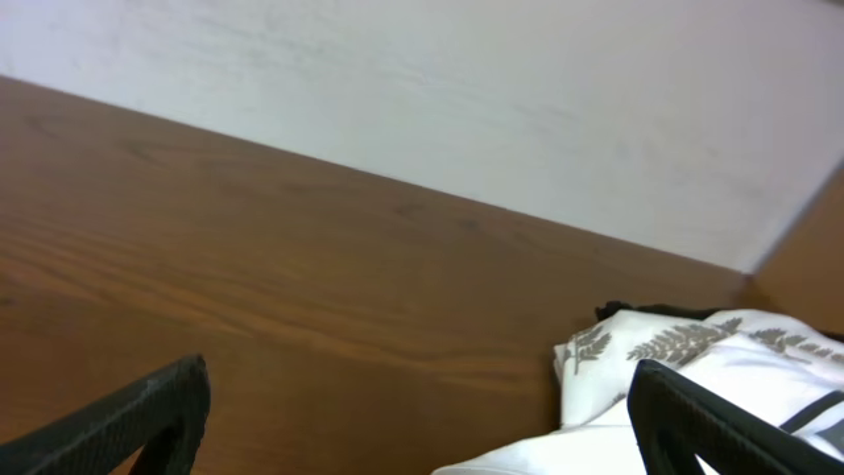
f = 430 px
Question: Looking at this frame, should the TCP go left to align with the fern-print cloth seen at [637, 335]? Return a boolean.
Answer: False

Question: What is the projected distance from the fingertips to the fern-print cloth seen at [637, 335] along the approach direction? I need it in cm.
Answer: ~17.4 cm

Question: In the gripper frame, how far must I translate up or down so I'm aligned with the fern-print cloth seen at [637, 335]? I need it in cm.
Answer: Down by 11.9 cm

